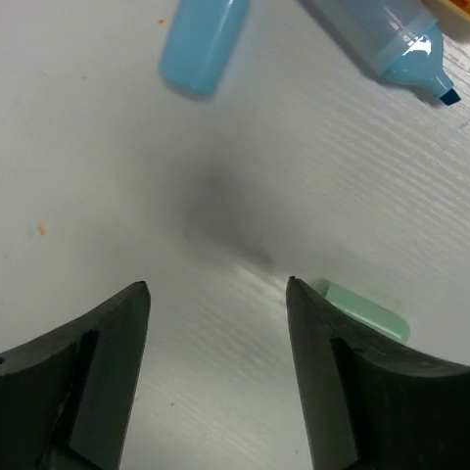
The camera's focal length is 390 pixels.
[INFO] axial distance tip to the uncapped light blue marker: 5.1 cm
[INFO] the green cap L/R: Right
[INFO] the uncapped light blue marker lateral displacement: 5.4 cm to the right
